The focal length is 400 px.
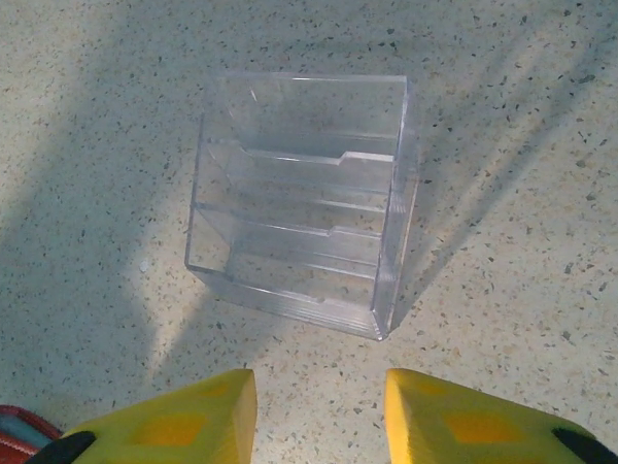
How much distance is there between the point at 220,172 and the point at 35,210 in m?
0.172

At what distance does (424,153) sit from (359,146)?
0.123ft

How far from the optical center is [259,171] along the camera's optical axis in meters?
0.258

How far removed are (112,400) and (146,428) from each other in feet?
0.793

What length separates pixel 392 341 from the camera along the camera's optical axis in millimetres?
215

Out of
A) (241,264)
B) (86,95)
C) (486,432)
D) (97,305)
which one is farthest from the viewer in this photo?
(86,95)

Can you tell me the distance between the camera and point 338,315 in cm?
20.5

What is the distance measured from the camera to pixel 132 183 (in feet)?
0.959

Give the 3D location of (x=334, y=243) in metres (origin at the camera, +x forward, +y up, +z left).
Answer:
(0.234, -0.007, -0.015)

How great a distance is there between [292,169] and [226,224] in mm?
56

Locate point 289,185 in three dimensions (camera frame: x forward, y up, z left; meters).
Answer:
(0.249, 0.029, 0.012)

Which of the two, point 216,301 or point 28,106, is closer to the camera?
point 216,301

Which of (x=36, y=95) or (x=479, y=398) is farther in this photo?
(x=36, y=95)

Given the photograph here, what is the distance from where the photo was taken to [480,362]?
19.9 centimetres

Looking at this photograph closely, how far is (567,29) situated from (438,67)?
0.065 metres

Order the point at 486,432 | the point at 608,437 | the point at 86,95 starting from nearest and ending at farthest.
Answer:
the point at 486,432, the point at 608,437, the point at 86,95

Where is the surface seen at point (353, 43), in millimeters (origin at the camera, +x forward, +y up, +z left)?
(248, 115, -28)

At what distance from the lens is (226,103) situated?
0.897 ft

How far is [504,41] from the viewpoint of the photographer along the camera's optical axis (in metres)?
0.218

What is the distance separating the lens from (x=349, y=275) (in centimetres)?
22.8

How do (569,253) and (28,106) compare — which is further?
(28,106)

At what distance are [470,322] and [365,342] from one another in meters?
0.056

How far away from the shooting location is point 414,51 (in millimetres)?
234
